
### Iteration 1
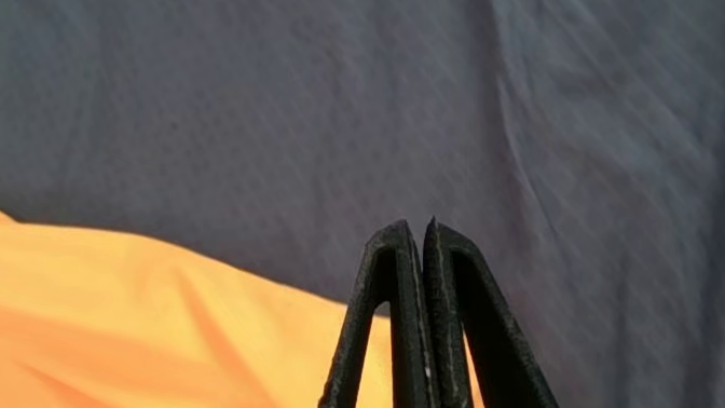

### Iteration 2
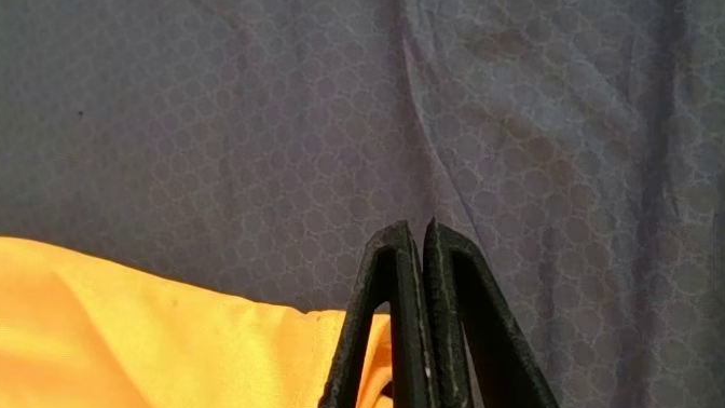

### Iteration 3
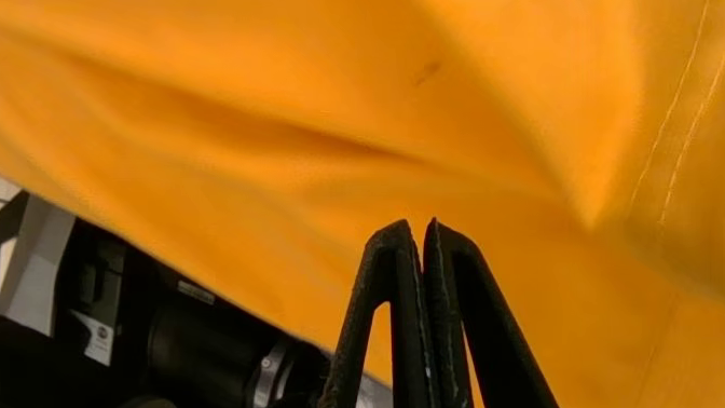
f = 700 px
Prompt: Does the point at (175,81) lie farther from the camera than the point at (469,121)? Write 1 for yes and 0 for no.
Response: 1

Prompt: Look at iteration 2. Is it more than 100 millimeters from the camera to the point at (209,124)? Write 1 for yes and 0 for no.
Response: 1

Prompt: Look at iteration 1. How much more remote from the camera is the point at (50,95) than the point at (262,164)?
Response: 53 millimeters.

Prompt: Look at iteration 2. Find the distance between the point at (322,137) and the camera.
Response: 232 millimeters.

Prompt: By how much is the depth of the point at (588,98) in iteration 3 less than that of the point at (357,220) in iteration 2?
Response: 83 millimeters.

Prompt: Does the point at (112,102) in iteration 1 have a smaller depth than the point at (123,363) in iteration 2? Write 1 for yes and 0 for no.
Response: 0

